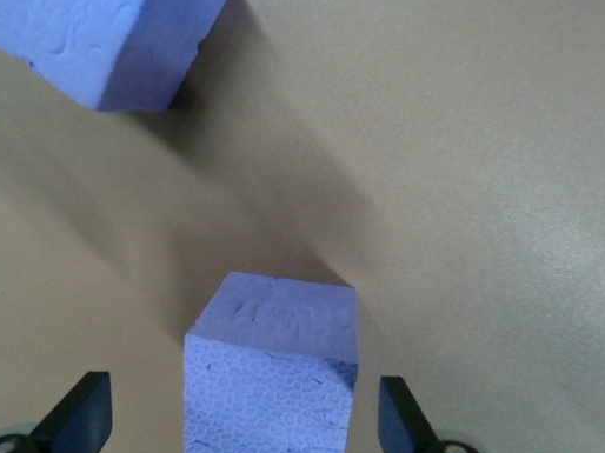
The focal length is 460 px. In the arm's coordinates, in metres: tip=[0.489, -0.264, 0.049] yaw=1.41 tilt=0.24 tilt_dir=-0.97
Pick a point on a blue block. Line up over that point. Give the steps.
Blue block: pixel (110, 17)
Spot straight below the gripper: (245, 400)
Offset right in the picture ~ -0.035 m
Offset up in the picture ~ 0.128 m
Picture right, in the arm's axes = (cos(yaw), sin(yaw)) = (cos(1.41), sin(1.41)) = (0.160, 0.987)
Picture up, in the arm's axes = (-sin(yaw), cos(yaw)) = (-0.987, 0.160)
Move = offset right * picture right + offset up * picture up = -0.035 * (0.160, 0.987) + 0.128 * (-0.987, 0.160) = (-0.132, -0.014) m
Goal = tip + move = (0.489, -0.264) + (-0.132, -0.014) = (0.357, -0.278) m
Length of the move = sqrt((-0.132)**2 + (-0.014)**2) = 0.133 m
Lined up already (within 0.02 m)? 0.133 >= 0.02, so no
